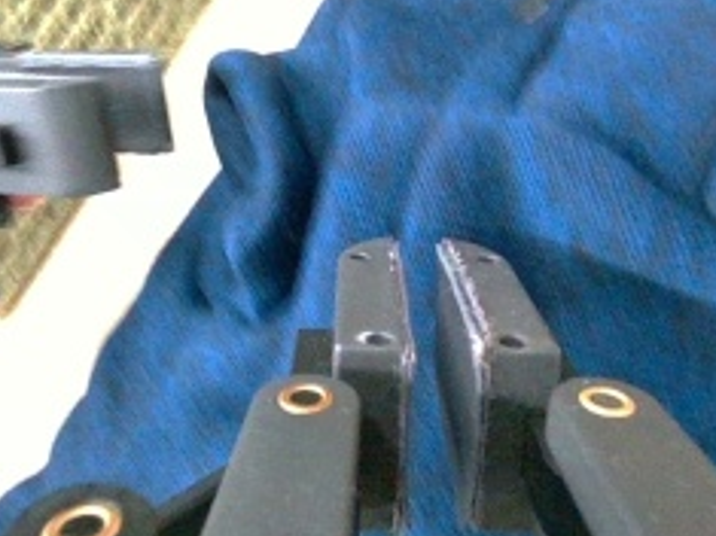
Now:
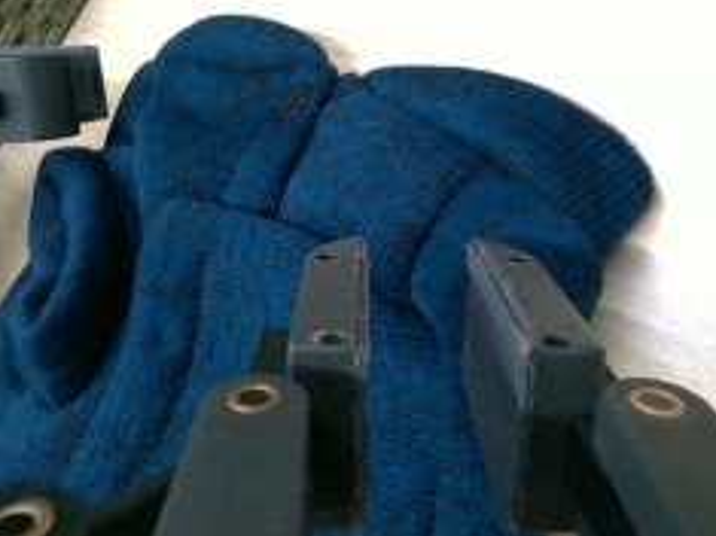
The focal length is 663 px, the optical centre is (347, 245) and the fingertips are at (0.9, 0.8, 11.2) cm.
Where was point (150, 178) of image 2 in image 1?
[366, 72]
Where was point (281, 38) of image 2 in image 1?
out of view
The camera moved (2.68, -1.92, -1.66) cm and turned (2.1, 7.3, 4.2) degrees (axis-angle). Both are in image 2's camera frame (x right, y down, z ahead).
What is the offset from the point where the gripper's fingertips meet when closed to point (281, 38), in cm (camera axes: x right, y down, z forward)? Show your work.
In image 1: out of view, so can't triangulate
Depth by eye ~ 18.3 cm
Right of the camera = (x - centre x) * depth / focal length = (281 - 347) * 18.3 / 663 = -1.8 cm
Down from the camera = (y - centre y) * depth / focal length = (38 - 245) * 18.3 / 663 = -5.7 cm
From the fingertips = (right, down, depth) - fingertips = (-1.8, -5.7, 18.3) - (0.9, 0.8, 11.2) = (-2.7, -6.5, 7.1) cm
Would the fingertips close on that exact spot? no
